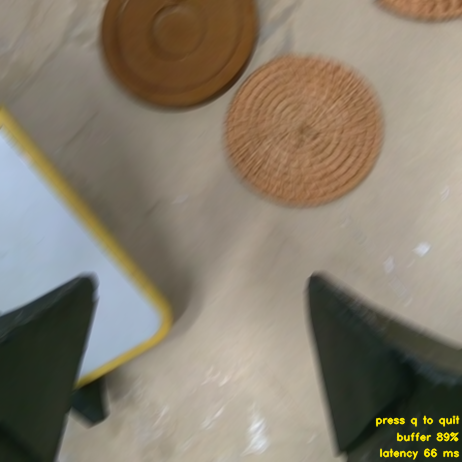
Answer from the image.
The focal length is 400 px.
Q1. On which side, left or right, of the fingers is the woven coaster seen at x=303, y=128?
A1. Right

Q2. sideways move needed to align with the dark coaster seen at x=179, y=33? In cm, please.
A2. Left by 2.0 centimetres

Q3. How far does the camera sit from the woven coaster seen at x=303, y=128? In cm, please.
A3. ~25.7 centimetres

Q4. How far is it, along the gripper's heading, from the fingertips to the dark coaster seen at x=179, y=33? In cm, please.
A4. ~19.8 centimetres

